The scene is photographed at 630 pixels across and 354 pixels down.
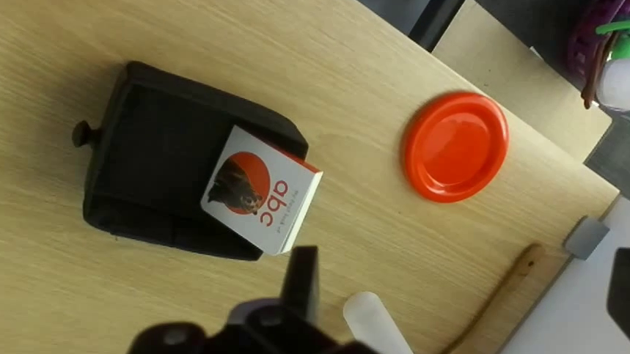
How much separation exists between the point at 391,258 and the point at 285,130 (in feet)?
0.836

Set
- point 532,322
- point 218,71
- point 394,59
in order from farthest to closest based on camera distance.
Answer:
point 532,322, point 394,59, point 218,71

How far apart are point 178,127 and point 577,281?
23.21 inches

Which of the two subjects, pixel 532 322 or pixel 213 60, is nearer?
pixel 213 60

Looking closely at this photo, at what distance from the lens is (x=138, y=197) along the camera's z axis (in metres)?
0.550

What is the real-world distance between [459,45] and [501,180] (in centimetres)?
20.2

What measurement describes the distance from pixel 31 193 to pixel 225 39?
230 millimetres

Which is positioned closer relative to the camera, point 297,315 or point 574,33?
point 297,315

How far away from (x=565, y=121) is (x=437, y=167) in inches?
13.27

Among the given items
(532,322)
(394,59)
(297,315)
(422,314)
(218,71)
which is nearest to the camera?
(297,315)

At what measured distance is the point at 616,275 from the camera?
15.0 cm

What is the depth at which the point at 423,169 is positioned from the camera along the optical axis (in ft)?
2.044

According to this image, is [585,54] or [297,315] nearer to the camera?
[297,315]

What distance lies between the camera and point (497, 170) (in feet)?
2.111

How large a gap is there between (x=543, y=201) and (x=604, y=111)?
0.265 m

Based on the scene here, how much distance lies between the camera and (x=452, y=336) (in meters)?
0.760

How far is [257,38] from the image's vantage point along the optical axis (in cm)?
52.2

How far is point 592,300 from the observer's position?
0.719 meters

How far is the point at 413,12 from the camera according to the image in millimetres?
777

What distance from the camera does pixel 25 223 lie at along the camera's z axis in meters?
0.539

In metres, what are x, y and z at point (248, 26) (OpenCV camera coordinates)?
(-0.061, -0.139, 0.515)

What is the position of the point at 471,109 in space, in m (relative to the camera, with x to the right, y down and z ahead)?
(0.180, -0.078, 0.607)

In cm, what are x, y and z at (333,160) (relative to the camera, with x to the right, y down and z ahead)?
(2.1, -1.8, 59.4)
